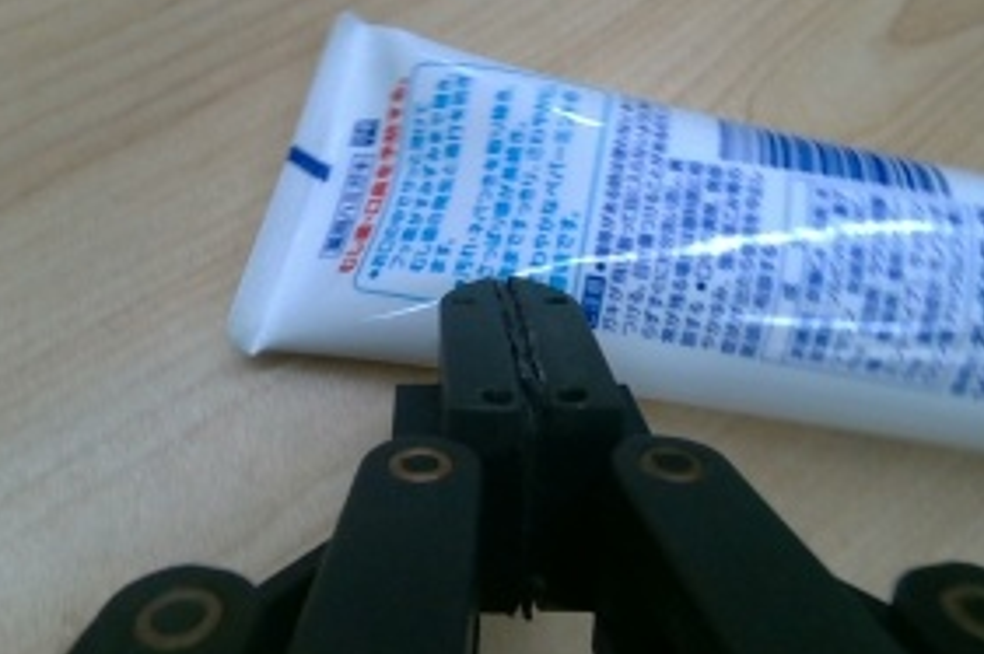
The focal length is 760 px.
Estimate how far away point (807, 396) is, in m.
0.118
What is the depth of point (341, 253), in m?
0.119
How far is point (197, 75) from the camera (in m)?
0.136
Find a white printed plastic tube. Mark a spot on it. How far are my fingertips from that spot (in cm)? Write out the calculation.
Where the fingertips would meet: at (489, 351), depth ≈ 11.4 cm
White printed plastic tube: at (817, 281), depth ≈ 11.4 cm
Ahead = object depth - fingertip depth = 11.4 - 11.4 = 0.0 cm
Right of the fingertips ≈ 5.0 cm
Down from the fingertips ≈ -1.0 cm
Distance = √(ahead² + right² + down²) = √(0.0² + 5.0² + (-1.0)²) = 5.1 cm
